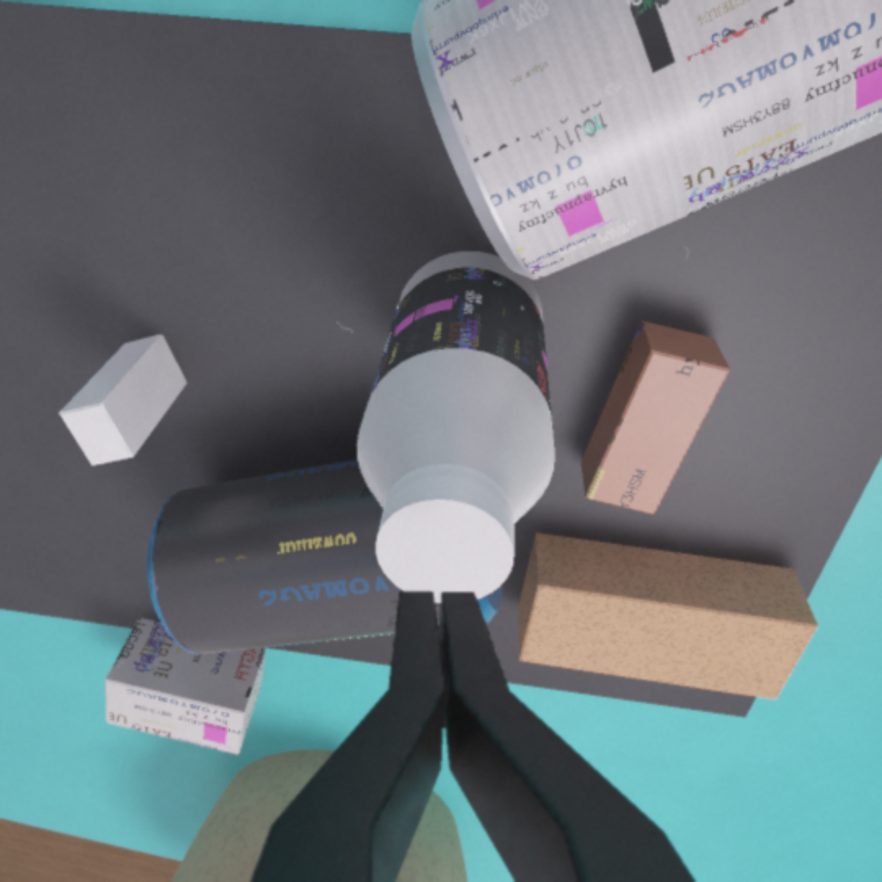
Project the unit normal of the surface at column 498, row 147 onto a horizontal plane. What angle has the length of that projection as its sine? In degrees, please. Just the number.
9
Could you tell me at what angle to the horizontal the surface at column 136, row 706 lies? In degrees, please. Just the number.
0
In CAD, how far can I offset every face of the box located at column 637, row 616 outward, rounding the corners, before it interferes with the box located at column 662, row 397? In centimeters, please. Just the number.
3
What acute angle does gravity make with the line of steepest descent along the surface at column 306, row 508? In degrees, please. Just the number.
22
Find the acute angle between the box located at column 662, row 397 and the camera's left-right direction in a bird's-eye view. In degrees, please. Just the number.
77
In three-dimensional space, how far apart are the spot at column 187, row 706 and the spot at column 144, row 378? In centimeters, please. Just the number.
16
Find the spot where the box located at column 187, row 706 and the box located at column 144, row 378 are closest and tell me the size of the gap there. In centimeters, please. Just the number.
14
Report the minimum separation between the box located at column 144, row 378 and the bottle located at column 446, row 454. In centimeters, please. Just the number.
9
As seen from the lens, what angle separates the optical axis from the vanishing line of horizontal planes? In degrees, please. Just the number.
56
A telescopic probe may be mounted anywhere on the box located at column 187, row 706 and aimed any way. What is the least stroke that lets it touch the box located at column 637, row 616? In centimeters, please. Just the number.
13
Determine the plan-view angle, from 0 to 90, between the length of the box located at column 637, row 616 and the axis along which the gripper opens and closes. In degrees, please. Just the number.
3
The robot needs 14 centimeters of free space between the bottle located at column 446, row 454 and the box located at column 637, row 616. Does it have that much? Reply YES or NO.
NO
